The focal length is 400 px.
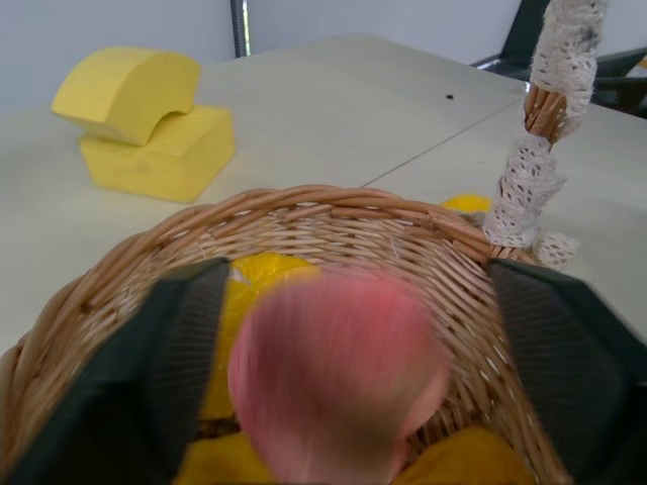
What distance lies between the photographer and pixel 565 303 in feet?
0.237

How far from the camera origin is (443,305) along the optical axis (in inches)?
7.76

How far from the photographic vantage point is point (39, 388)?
13.8cm

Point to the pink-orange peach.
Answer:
(340, 374)

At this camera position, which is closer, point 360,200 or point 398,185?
point 360,200

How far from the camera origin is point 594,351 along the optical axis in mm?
64

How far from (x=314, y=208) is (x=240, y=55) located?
0.803m

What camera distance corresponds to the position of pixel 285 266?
0.205 meters

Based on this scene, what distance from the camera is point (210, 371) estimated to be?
3.82 inches

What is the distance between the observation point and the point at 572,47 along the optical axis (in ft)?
0.377

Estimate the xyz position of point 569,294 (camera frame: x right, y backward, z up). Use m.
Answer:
(0.046, -0.074, -0.009)

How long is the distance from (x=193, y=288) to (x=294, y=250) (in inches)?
5.56

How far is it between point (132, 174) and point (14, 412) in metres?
0.251

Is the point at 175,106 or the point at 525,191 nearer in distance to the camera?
the point at 525,191

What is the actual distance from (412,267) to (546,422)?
131 millimetres

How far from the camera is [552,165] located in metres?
0.143

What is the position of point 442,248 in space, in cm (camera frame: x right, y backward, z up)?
(5.6, -18.9, -0.2)
